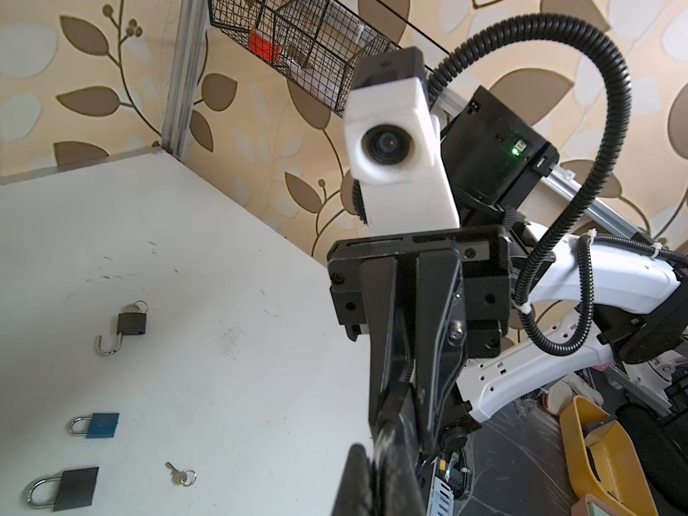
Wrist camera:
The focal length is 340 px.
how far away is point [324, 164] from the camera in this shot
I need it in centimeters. ~76.7 centimeters
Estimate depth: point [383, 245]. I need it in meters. ~0.182 meters
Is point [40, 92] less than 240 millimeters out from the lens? No
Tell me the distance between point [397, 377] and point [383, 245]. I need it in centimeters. ~6.9 centimeters
